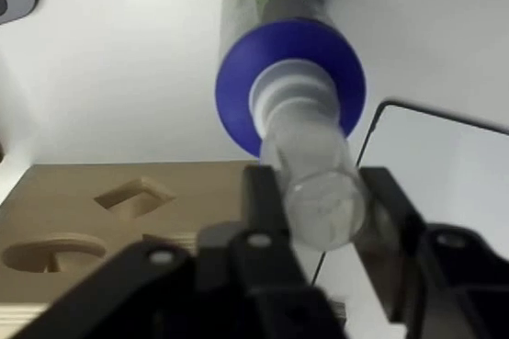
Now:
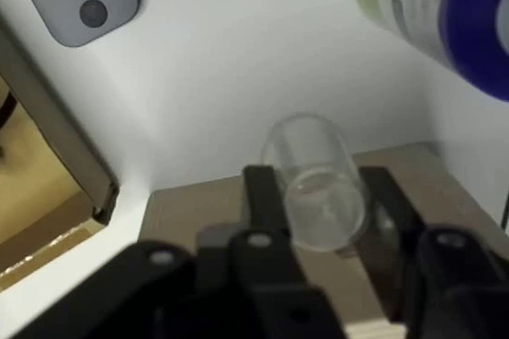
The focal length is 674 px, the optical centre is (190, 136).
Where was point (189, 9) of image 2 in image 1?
[80, 14]
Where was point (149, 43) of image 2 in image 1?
[42, 37]
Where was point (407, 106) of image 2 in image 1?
hidden
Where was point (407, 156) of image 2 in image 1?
hidden
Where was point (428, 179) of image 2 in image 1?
hidden
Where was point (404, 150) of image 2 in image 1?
[249, 165]
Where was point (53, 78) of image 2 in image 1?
out of view
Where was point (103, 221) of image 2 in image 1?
out of view
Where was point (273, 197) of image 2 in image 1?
on the gripper
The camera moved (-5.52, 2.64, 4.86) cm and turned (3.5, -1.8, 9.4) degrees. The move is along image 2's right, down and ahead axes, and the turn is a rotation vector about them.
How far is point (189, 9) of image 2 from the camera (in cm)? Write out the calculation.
In image 1: (80, 14)
Lens distortion: small
Corrected for the turn = (80, 14) rotated by (-3.5, 1.8, -9.4) degrees = (88, 74)
Disparity in x = 88 - 189 = -101 px
Pixels from centre = 88 - 190 = -102 px
Depth = (focal length * move right - pixels from centre * move ahead) / disparity = (674 * (-5.52) - (-102) * 4.86) / (-101) = (-3720.48 - (-495.72)) / (-101) = -3224.76 / (-101) = 31.9 cm
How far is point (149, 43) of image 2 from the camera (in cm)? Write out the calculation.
In image 1: (42, 37)
Lens distortion: small
Corrected for the turn = (42, 37) rotated by (-3.5, 1.8, -9.4) degrees = (54, 102)
Disparity in x = 54 - 149 = -95 px
Pixels from centre = 54 - 190 = -136 px
Depth = (focal length * move right - pixels from centre * move ahead) / disparity = (674 * (-5.52) - (-136) * 4.86) / (-95) = (-3720.48 - (-660.96)) / (-95) = -3059.52 / (-95) = 32.2 cm
